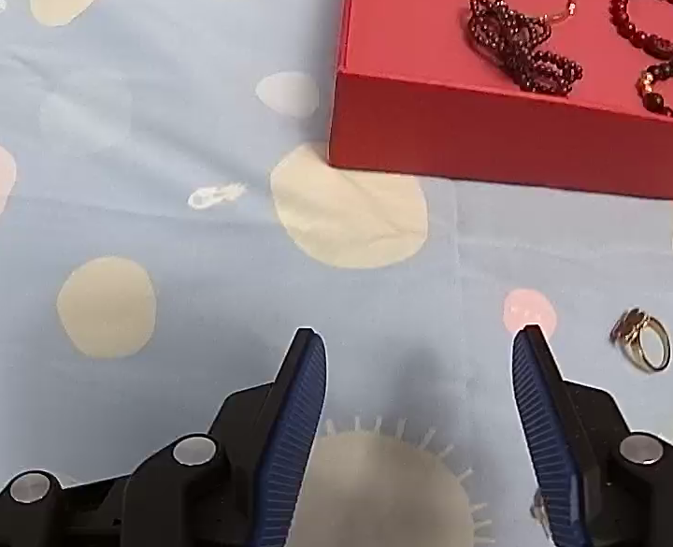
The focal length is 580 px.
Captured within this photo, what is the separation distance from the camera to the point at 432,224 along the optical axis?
0.193 m

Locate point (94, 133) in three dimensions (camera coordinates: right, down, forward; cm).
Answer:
(-9.2, -4.9, 19.9)

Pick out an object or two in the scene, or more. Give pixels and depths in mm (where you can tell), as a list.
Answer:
- ring (643,338)
- red tray (565,154): 179 mm
- dark garnet strand (522,44)

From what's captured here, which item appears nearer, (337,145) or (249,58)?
(337,145)

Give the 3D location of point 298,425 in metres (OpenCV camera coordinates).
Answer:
(-0.007, 0.028, 0.104)

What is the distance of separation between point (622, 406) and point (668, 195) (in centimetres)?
8.8

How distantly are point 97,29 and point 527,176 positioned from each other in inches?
7.34

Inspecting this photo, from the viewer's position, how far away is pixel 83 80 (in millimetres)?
206

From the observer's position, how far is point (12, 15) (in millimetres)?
219

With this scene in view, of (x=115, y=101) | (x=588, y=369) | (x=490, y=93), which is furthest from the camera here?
(x=115, y=101)

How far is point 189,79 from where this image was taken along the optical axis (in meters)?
0.209

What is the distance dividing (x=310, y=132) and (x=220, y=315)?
0.244ft

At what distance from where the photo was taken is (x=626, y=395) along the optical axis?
0.173 m

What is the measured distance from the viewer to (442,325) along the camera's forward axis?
0.592 ft

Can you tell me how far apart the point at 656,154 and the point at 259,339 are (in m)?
0.146

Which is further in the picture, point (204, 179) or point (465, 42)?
point (465, 42)

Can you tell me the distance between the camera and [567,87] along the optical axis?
212 mm

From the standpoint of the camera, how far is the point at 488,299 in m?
0.185
